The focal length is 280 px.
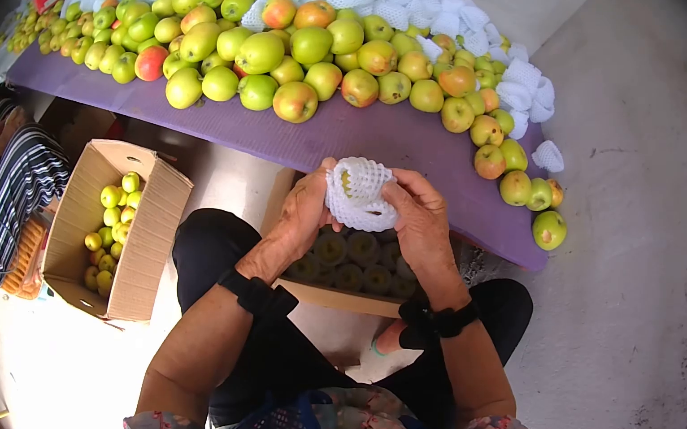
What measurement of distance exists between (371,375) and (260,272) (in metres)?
0.630

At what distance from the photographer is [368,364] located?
0.725m

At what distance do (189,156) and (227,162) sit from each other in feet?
0.471

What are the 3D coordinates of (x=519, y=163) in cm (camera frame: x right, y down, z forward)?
(33.7, -10.4, 44.6)

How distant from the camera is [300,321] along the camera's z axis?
2.341 ft

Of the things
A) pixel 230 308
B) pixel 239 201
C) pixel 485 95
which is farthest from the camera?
pixel 239 201

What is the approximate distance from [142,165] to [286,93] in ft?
1.811

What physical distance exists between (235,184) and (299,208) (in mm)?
607

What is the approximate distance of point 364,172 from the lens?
27.9 cm

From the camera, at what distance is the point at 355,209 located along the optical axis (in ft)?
0.901

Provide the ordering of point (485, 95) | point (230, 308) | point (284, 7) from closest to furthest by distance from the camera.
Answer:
1. point (230, 308)
2. point (284, 7)
3. point (485, 95)

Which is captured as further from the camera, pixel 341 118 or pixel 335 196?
pixel 341 118

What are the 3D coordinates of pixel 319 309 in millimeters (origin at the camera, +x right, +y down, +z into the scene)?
(-67, 266, 743)

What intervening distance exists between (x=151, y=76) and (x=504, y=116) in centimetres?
69.3

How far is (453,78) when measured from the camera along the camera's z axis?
407 millimetres

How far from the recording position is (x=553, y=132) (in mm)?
569

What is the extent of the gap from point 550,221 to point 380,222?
40.0cm

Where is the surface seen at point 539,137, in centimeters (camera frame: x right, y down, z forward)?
(54.0, -22.4, 60.3)

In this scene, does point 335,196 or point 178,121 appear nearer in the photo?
point 335,196

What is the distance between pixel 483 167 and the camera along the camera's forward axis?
44.1 cm

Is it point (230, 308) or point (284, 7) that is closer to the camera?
point (230, 308)

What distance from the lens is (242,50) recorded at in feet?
1.052

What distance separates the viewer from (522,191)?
1.403 feet
